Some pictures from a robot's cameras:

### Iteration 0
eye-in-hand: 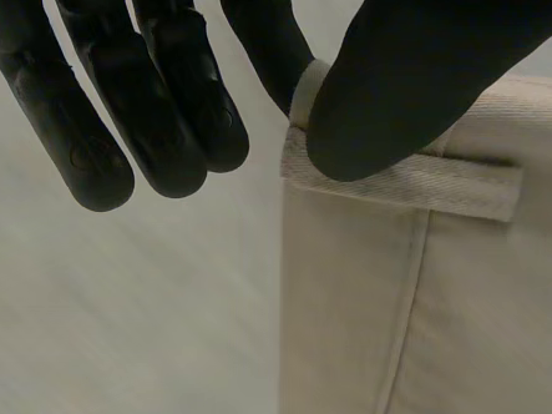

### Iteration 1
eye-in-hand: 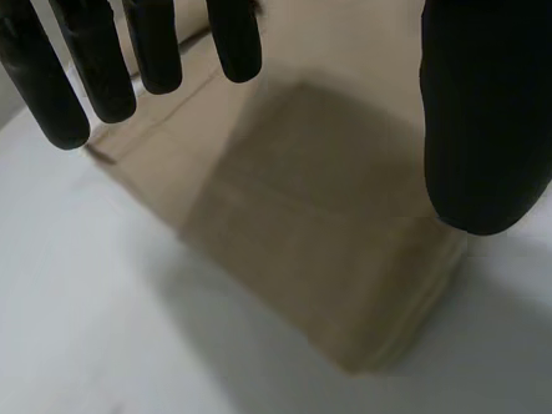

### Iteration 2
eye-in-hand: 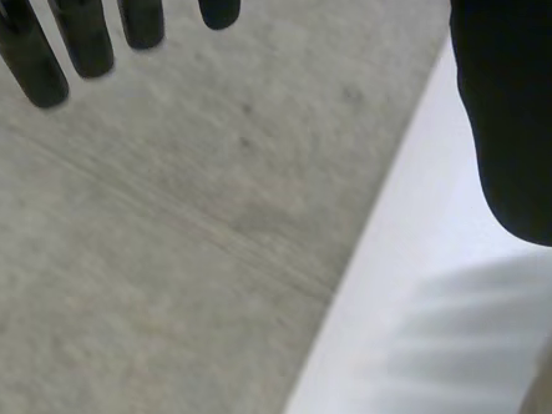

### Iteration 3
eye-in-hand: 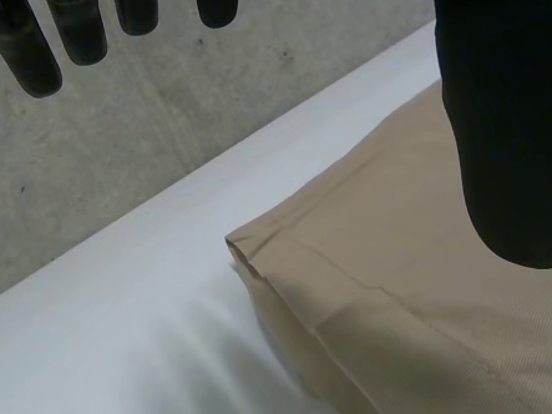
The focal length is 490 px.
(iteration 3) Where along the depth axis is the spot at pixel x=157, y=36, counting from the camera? 649 mm
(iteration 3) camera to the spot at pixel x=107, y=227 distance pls 636 mm
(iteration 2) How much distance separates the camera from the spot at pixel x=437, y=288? 312 mm
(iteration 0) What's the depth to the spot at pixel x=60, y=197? 519 mm
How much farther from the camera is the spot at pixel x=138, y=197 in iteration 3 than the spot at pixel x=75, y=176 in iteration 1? 335 mm
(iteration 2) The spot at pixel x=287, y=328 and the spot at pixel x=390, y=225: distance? 138 mm
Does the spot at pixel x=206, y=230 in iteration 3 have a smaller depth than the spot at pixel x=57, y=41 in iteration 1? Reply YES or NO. YES
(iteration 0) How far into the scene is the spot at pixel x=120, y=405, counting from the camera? 523 mm
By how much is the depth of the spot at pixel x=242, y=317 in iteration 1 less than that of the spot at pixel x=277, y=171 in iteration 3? 377 mm
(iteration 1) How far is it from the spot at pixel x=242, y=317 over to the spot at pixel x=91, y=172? 200 mm
